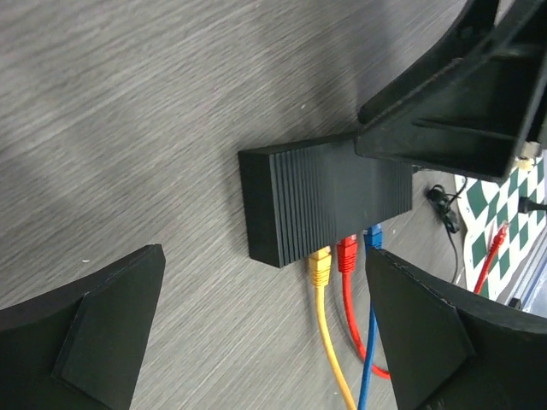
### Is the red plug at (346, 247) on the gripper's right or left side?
right

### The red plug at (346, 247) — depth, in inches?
roughly 10.3 in

